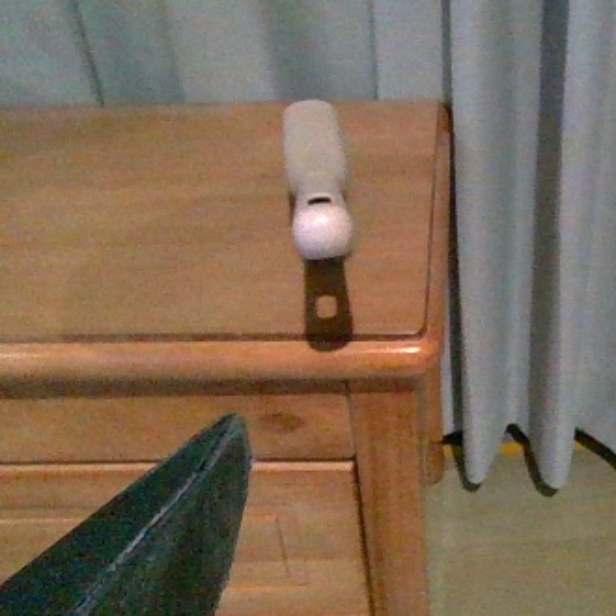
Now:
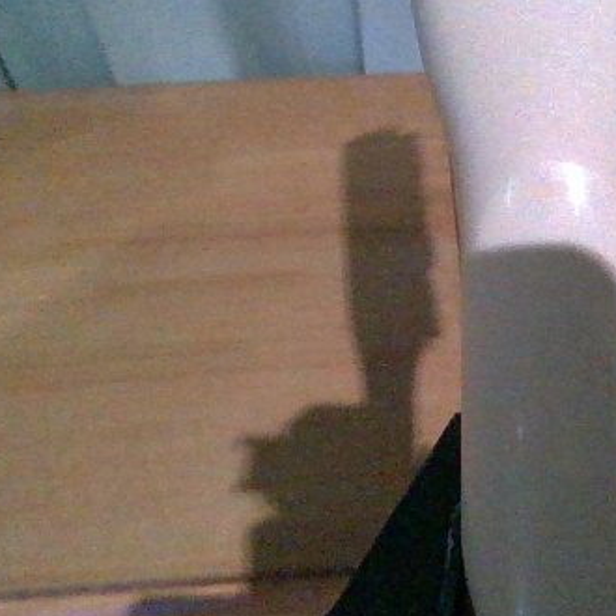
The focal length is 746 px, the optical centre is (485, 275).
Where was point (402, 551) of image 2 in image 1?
on the gripper
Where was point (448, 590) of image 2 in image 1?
on the gripper
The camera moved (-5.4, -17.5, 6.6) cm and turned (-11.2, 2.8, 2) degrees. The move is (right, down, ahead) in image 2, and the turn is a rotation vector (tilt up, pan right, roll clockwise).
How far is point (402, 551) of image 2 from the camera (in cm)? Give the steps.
Match in image 1: it moves with the camera, so can't triangulate
Depth by eye ≈ 7.2 cm
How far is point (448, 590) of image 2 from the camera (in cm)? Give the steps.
Match in image 1: it moves with the camera, so can't triangulate
Depth by eye ≈ 6.8 cm
